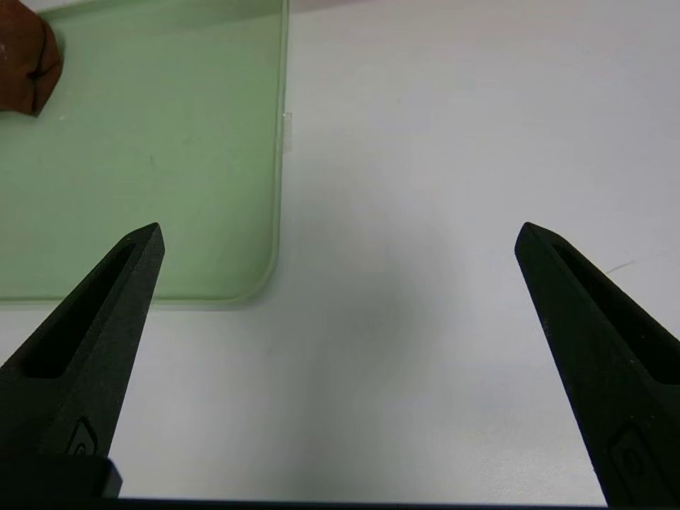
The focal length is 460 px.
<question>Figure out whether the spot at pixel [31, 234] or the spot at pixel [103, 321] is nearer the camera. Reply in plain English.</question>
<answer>The spot at pixel [103, 321], by the look of it.</answer>
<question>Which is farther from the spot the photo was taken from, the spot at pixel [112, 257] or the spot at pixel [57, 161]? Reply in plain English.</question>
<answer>The more distant is the spot at pixel [57, 161].</answer>
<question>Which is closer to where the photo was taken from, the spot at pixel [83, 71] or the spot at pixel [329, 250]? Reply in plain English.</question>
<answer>The spot at pixel [329, 250], I think.</answer>
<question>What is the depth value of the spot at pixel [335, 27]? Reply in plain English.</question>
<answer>About 34.1 centimetres.</answer>
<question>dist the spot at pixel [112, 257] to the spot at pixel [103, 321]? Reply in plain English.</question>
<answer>About 2.1 centimetres, straight-line.</answer>
